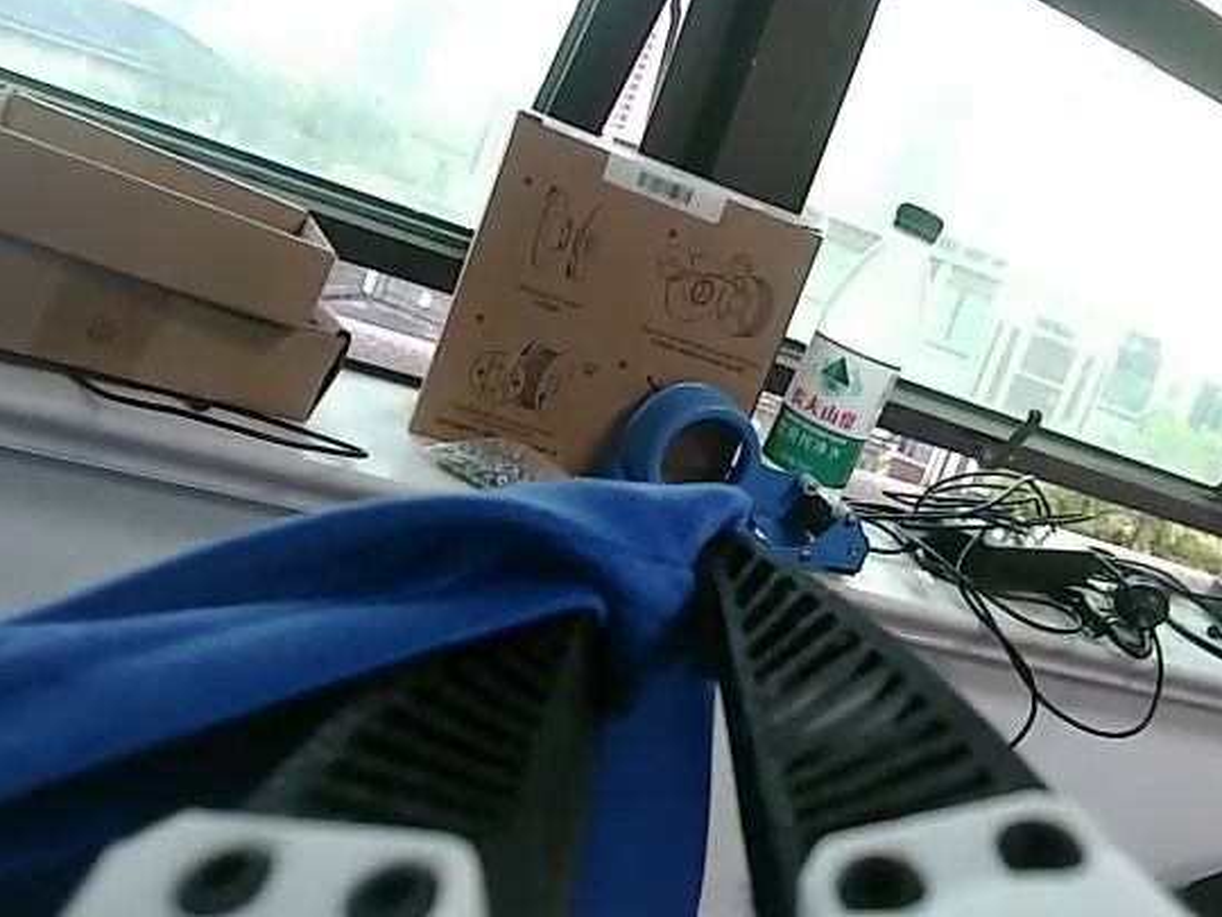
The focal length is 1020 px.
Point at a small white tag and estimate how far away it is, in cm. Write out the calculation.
Pixel: (698, 198)
Endpoints: (607, 162), (722, 207)
Span in pixels = √((722 − 607)² + (207 − 162)²) = 123 px
True span ≈ 6.8 cm
Distance = focal length × true span / span in pixels = 1020 × 6.8 / 123 = 56.4 cm
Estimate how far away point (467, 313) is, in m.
0.56
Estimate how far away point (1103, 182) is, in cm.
103.1
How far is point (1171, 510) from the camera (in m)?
1.13
